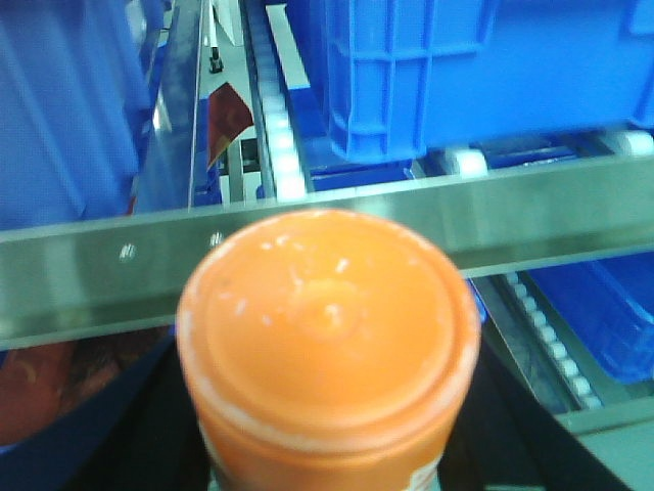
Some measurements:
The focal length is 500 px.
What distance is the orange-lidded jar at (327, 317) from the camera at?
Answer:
Approximately 8.3 cm
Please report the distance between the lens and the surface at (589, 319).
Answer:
Approximately 85.1 cm
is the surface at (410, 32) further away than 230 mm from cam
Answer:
Yes
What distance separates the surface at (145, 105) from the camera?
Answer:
Approximately 43.0 cm
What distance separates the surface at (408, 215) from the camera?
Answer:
Approximately 34.5 cm
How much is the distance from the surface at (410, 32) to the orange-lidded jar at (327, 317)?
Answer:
Approximately 29.9 cm
